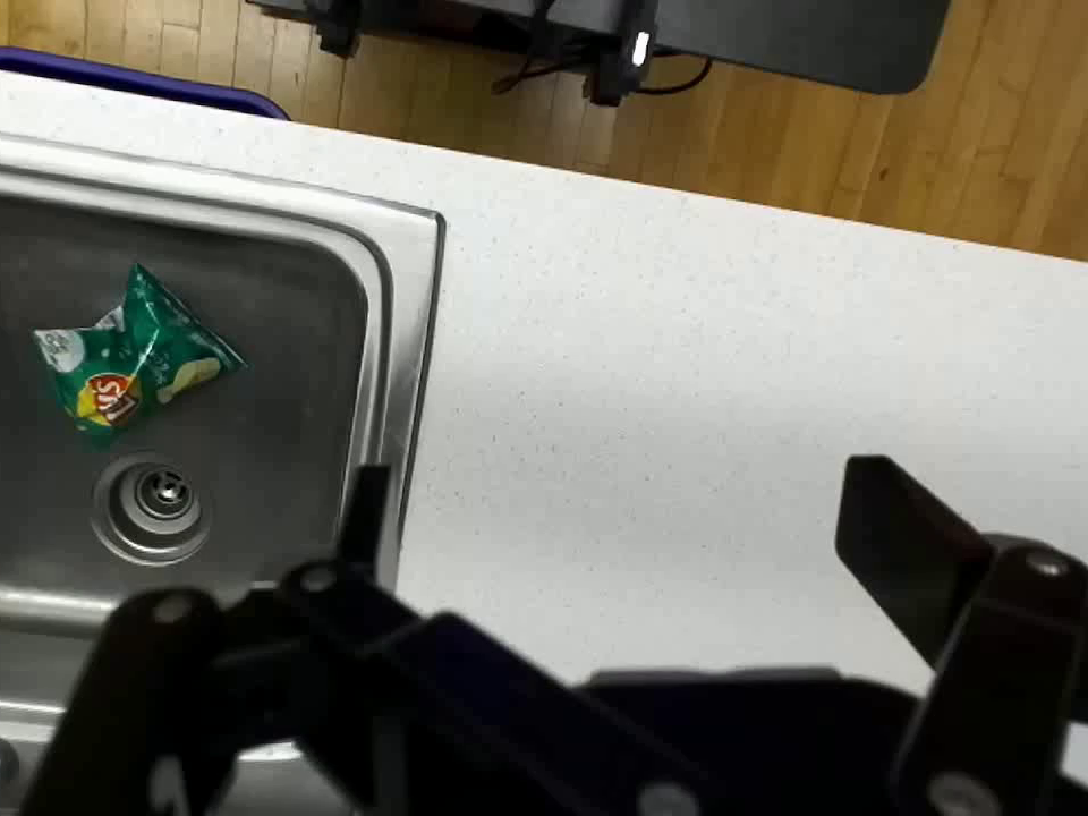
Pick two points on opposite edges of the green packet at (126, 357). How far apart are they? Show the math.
Actual size ≈ 12.4 cm
Opposite edges: (60, 402), (191, 314)
Size in pixels = √((191 - 60)² + (402 - 314)²) = 158 px
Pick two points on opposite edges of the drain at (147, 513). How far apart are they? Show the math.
Actual size ≈ 11.3 cm
Opposite edges: (104, 470), (189, 555)
Size in pixels = √((189 - 104)² + (555 - 470)²) = 120 px
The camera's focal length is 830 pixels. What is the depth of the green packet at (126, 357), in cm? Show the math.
Distance = focal length × actual size / size in pixels = 830 × 12.4 / 158 = 65.1 cm
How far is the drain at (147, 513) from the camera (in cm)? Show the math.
Distance = focal length × actual size / size in pixels = 830 × 11.3 / 120 = 78.2 cm
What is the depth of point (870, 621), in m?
0.71
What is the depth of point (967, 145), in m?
1.45
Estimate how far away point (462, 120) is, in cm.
139.7
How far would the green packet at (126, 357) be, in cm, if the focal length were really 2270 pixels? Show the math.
Distance = focal length × actual size / size in pixels = 2270 × 12.4 / 158 = 178.2 cm
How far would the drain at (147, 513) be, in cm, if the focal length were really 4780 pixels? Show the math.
Distance = focal length × actual size / size in pixels = 4780 × 11.3 / 120 = 450.1 cm
